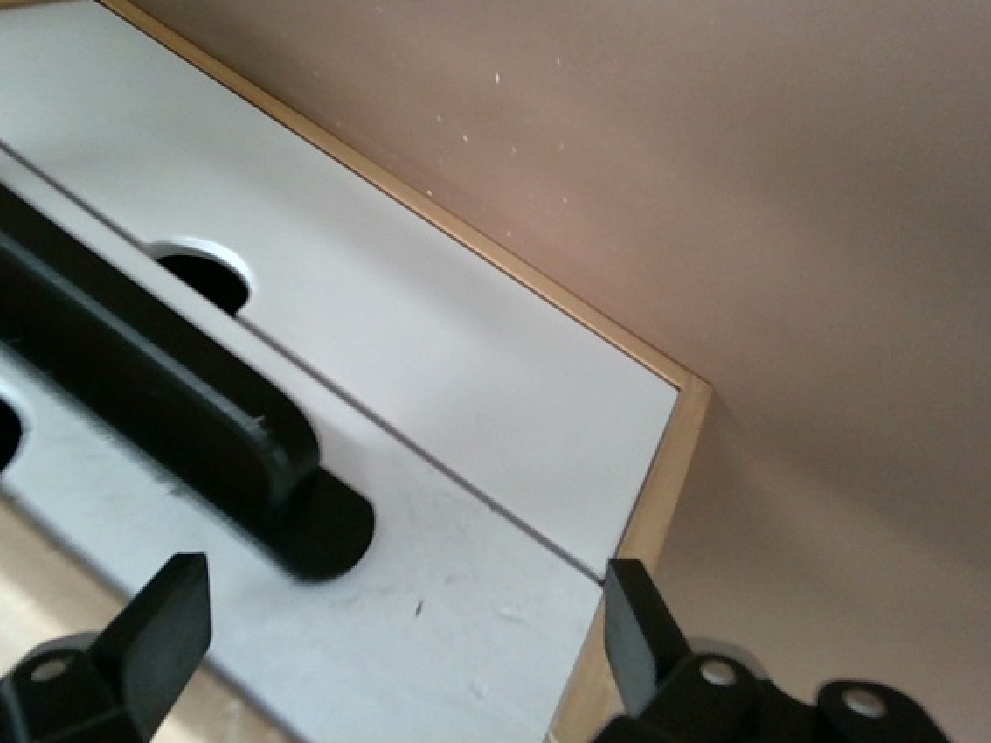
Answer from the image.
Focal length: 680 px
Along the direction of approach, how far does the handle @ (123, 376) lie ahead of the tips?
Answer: About 2.2 centimetres.
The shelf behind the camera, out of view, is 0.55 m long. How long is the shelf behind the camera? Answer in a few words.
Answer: 0.55 m
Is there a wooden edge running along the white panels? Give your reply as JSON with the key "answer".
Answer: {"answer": "yes"}
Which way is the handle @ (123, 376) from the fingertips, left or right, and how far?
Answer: Roughly 7.9 centimetres left.
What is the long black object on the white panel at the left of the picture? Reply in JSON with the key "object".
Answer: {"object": "handle"}
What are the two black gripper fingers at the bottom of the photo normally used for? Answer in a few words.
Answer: grasping and holding objects
